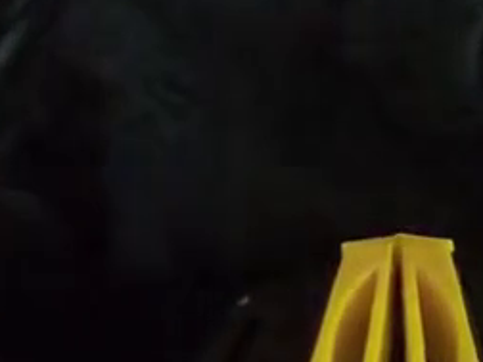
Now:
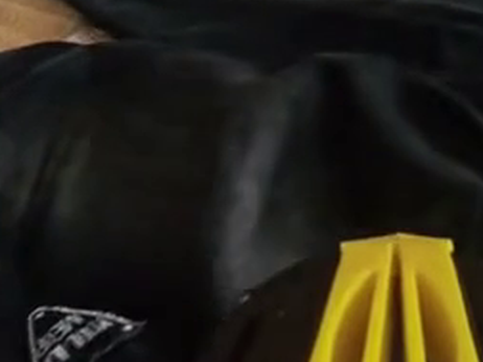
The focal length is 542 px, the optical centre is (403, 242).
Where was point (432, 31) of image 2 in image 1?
[18, 92]
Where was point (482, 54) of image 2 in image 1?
[72, 140]
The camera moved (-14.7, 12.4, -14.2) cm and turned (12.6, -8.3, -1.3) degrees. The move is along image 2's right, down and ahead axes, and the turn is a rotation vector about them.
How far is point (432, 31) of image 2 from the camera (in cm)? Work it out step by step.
Match in image 1: (18, 92)
Lens distortion: too large to triangulate
Depth ≈ 35.5 cm
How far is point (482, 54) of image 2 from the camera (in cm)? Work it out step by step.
Match in image 1: (72, 140)
Lens distortion: too large to triangulate
Depth ≈ 34.0 cm
